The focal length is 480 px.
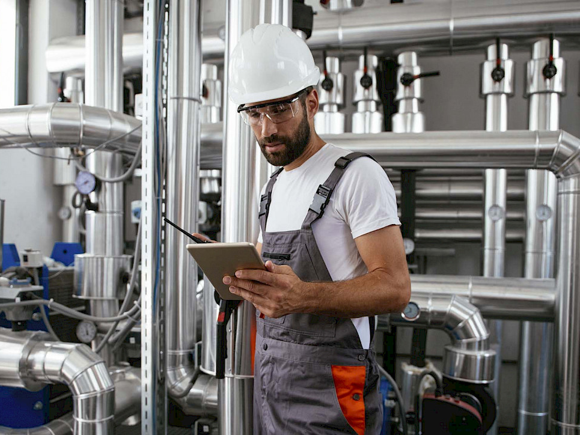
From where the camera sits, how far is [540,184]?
7.34ft

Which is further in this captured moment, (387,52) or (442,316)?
(387,52)

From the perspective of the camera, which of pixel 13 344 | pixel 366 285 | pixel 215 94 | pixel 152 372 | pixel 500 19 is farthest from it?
pixel 215 94

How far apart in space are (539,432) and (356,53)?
6.54 ft

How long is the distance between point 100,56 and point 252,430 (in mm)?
1732

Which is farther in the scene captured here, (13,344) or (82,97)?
(82,97)

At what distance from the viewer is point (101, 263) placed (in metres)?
2.09

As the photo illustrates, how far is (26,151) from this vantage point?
116 inches

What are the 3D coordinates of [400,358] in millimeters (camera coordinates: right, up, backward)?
(647, -828, -2794)

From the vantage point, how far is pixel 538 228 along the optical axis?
2.23 metres

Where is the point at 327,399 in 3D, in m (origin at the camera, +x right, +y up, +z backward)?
(0.07, -0.33, -0.88)

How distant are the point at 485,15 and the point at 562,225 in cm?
106

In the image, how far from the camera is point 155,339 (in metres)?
1.18

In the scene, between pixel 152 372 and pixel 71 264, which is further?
pixel 71 264

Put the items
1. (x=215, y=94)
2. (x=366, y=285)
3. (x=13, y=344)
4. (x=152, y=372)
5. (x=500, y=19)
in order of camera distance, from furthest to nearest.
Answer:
(x=215, y=94), (x=500, y=19), (x=13, y=344), (x=152, y=372), (x=366, y=285)

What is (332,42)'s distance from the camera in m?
2.38

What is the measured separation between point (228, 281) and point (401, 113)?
70.9 inches

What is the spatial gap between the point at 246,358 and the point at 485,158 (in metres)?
1.14

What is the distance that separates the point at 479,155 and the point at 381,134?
0.37 metres

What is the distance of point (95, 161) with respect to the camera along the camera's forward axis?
7.17 feet

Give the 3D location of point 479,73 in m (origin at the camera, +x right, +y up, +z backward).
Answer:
(0.93, 0.71, -2.34)

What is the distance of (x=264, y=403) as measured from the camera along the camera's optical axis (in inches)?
38.5

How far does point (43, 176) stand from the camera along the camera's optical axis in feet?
9.83
